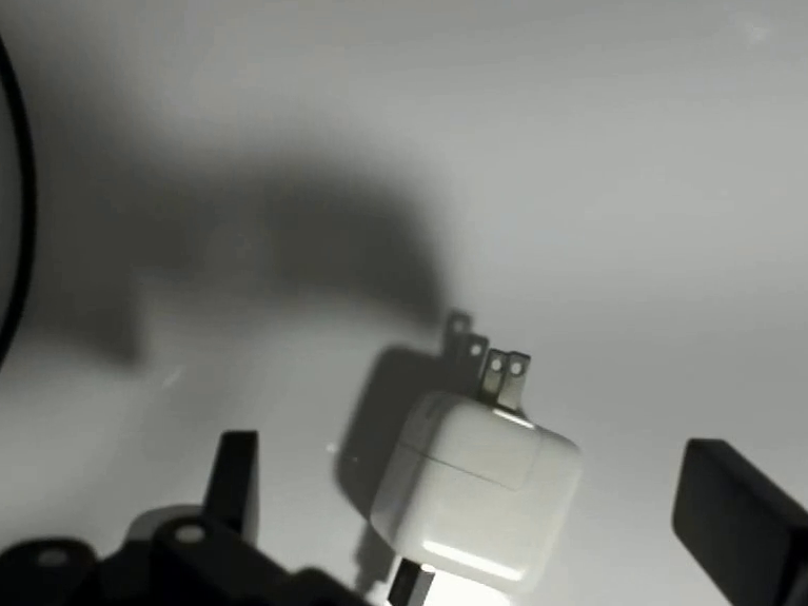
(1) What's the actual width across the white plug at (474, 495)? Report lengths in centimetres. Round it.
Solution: I'd say 5 cm.
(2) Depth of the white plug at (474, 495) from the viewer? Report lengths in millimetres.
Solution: Maybe 197 mm.
